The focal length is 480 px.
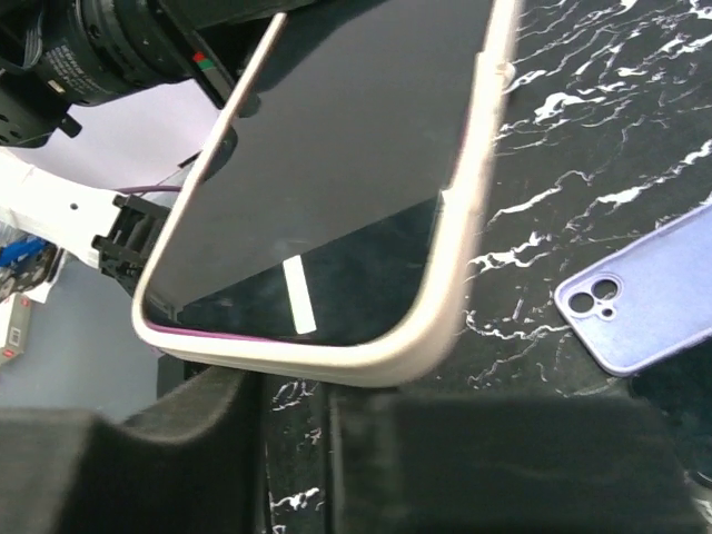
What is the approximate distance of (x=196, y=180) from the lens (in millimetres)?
123

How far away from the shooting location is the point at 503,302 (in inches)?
14.99

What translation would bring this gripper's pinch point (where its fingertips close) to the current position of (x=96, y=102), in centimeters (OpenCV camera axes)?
(-12.2, -10.9, 10.4)

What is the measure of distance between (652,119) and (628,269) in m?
0.142

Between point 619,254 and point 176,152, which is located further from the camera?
point 176,152

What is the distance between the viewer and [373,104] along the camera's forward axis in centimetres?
10.8

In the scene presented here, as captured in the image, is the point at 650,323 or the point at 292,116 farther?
the point at 650,323

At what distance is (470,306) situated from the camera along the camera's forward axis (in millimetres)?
392

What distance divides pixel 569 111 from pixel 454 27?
38.7cm

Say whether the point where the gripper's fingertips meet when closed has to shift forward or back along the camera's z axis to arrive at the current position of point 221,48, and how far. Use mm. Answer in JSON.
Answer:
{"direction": "forward", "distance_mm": 24}

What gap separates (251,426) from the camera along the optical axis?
0.087m

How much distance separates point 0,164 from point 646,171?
536 mm

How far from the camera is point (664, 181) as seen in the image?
0.372 metres

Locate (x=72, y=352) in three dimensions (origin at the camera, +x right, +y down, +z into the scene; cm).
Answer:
(-39.1, 11.7, 63.3)

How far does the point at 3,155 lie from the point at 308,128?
426 millimetres

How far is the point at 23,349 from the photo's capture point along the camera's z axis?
2.298ft

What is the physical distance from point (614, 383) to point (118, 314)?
0.574m

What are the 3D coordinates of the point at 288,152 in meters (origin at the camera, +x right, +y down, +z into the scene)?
(-0.016, -0.027, 0.112)

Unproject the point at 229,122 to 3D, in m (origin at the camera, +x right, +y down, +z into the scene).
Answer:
(-0.035, -0.040, 0.132)

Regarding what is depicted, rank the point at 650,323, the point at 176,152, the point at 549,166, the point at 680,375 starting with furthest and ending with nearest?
the point at 176,152
the point at 549,166
the point at 650,323
the point at 680,375

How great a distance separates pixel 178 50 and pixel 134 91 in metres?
0.072

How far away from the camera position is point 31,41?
22.3 cm

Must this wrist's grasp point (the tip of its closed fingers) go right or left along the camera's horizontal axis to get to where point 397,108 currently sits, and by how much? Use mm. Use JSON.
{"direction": "right", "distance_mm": 28}

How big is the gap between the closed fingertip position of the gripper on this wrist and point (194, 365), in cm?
39.8

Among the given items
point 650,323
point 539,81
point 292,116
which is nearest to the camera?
point 292,116

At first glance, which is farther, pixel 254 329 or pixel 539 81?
pixel 539 81

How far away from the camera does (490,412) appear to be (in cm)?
3.5
